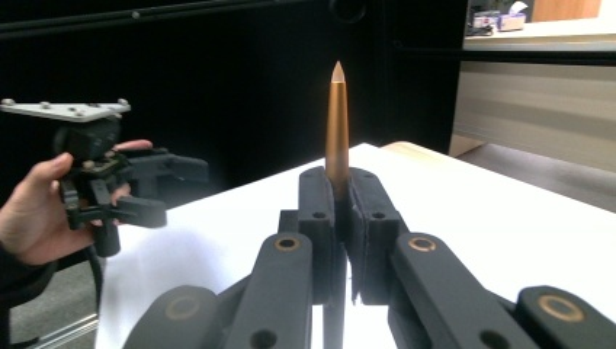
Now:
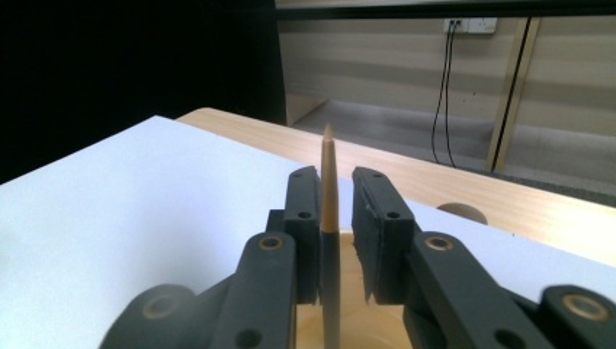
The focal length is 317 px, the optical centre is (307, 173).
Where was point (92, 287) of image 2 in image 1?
hidden
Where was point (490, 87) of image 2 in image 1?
out of view
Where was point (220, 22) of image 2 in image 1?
[398, 58]
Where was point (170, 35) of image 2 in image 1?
[351, 68]
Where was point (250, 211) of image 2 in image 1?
[502, 258]
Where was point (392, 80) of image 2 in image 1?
[589, 134]
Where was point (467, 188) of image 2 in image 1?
out of view
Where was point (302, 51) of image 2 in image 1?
[474, 91]
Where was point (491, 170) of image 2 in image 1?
out of view
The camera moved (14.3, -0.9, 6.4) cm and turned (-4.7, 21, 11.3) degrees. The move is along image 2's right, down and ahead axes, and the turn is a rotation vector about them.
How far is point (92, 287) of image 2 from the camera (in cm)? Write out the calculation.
In image 1: hidden, so can't triangulate
Depth: about 26.9 cm
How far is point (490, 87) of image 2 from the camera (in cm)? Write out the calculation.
In image 1: out of view, so can't triangulate
Depth: about 120.5 cm
